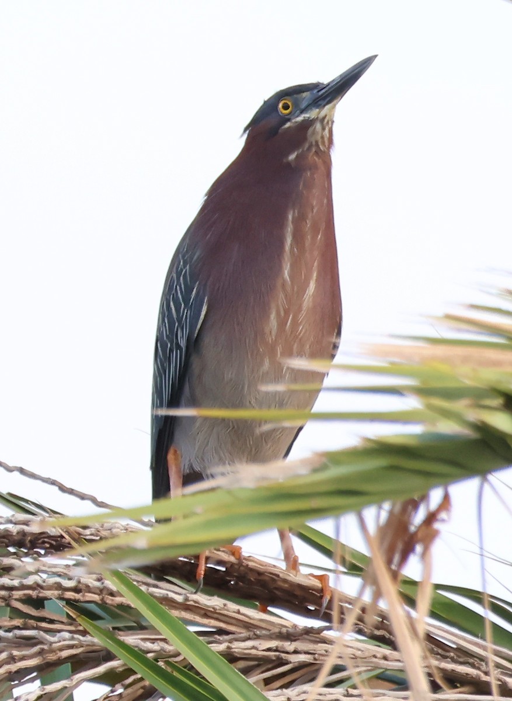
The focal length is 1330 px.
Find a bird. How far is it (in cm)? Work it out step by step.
Pixel: (252, 294)
Edge pixels: (178, 494), (312, 84)
Apparent span = sqrt((312 - 178)^2 + (494 - 84)^2) = 431 px
Physical span: about 28.0 cm
Distance = focal length * physical span / apparent span = 1330 * 28.0 / 431 = 86.4 cm
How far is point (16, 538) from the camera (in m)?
0.59
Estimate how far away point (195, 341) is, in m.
0.87
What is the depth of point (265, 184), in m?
0.88
